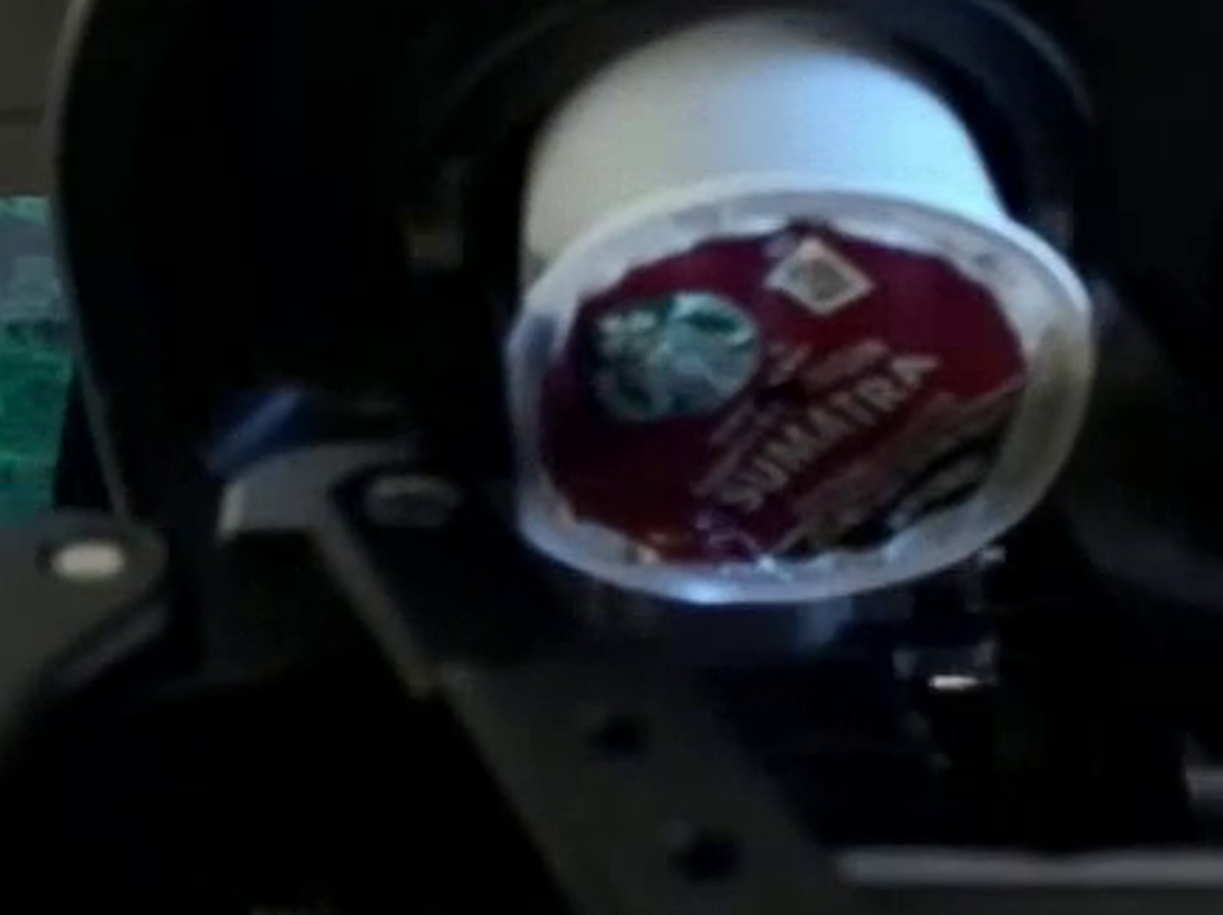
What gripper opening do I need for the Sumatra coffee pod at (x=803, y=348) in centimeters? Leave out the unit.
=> 4.0
